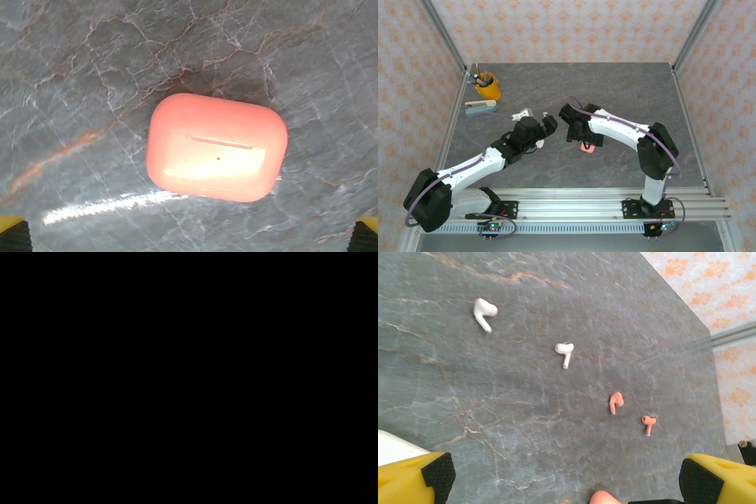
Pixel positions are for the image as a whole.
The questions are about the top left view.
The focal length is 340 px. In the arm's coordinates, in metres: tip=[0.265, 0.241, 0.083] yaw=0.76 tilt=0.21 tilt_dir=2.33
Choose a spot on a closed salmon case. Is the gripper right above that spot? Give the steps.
Closed salmon case: at (216, 147)
Spot straight below the gripper: (189, 162)
Offset right in the picture ~ 0.011 m
Offset up in the picture ~ 0.006 m
Picture right, in the arm's axes = (cos(yaw), sin(yaw)) = (cos(0.76), sin(0.76)) = (0.725, 0.689)
Picture up, in the arm's axes = (-sin(yaw), cos(yaw)) = (-0.689, 0.725)
Move = offset right * picture right + offset up * picture up = 0.011 * (0.725, 0.689) + 0.006 * (-0.689, 0.725) = (0.004, 0.012) m
New position = tip + move = (0.265, 0.241) + (0.004, 0.012) = (0.269, 0.253) m
Distance to move = sqrt(0.004**2 + 0.012**2) = 0.013 m
Lined up (within 0.02 m)? 0.013 < 0.02, so yes
